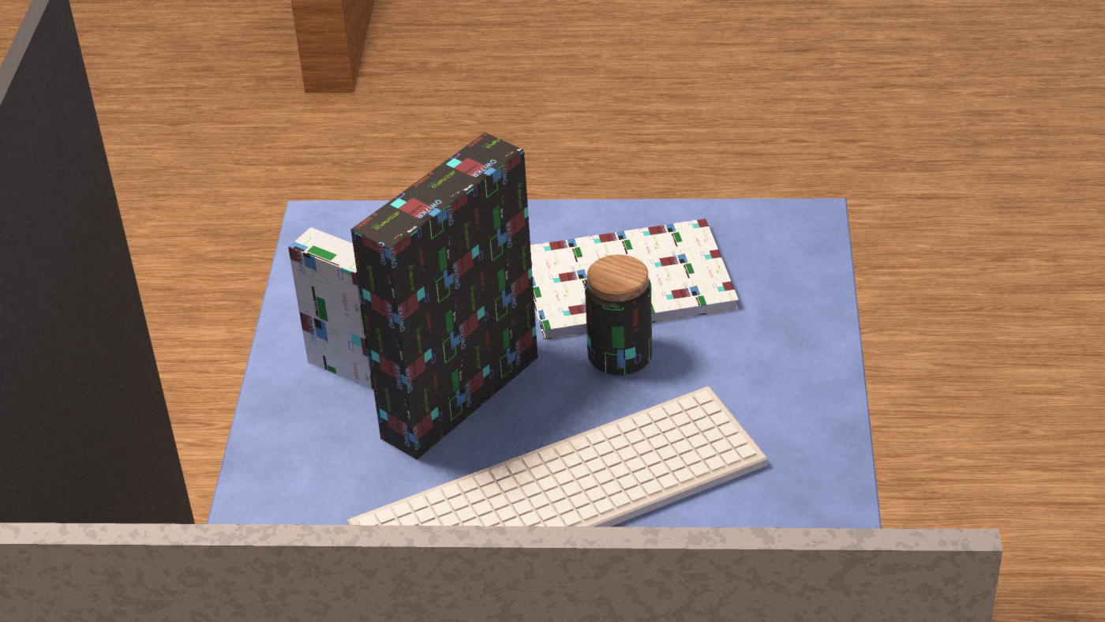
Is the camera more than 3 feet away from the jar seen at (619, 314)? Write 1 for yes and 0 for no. 1
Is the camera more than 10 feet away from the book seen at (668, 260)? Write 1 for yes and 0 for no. 0
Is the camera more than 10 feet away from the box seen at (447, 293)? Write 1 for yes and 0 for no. 0
